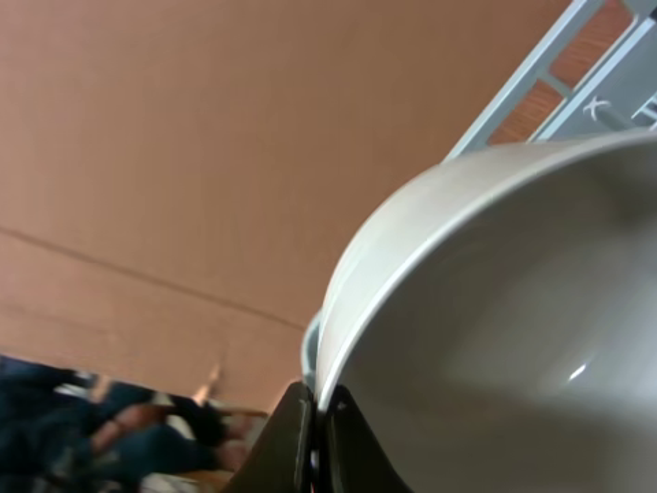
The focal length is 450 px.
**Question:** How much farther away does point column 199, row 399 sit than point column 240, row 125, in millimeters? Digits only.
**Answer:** 161

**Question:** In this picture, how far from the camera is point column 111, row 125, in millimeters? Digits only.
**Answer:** 346

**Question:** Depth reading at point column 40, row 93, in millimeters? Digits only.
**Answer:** 323

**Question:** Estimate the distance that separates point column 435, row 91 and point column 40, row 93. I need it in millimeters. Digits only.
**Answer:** 315

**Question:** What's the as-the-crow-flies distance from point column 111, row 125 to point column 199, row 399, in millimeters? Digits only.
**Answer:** 335

